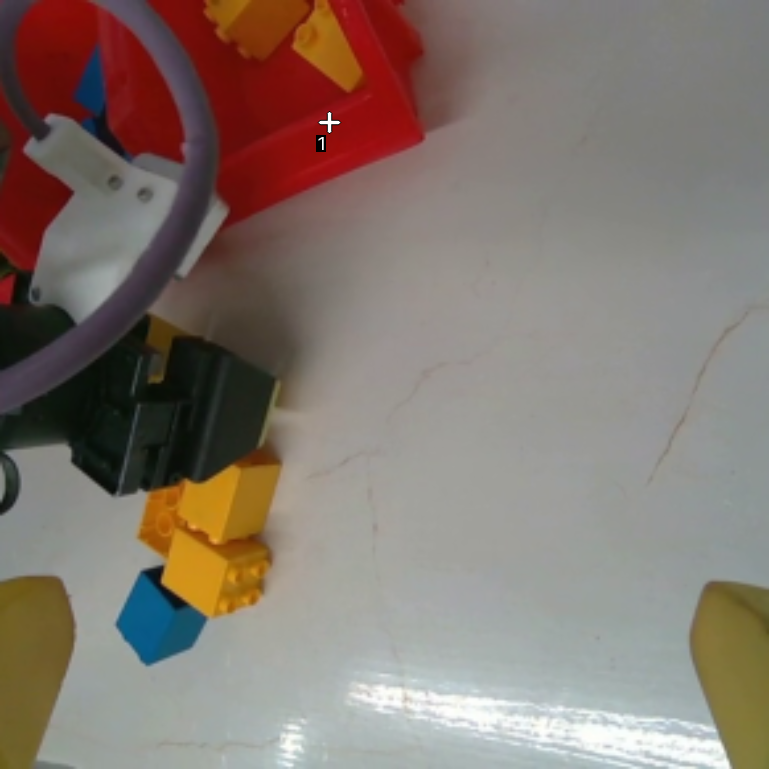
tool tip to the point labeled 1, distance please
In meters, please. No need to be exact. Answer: 0.22
